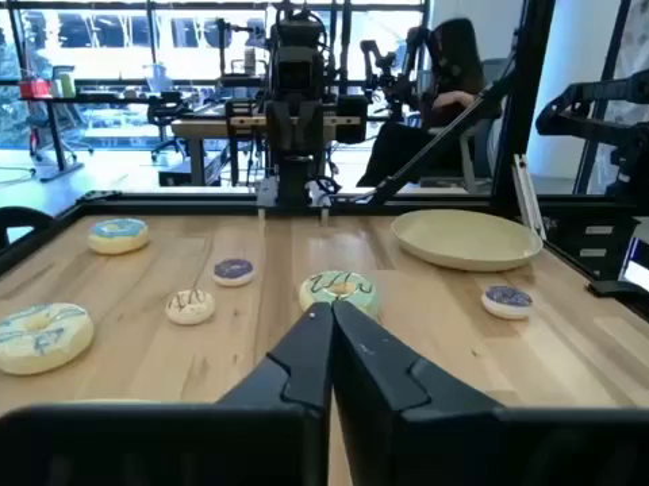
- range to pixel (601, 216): 80.0 cm
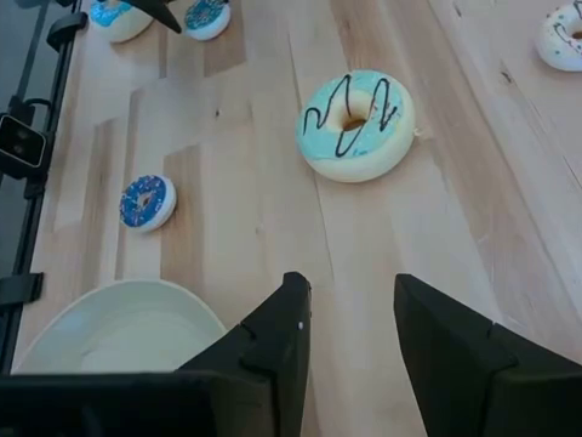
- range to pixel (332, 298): 24.4 cm
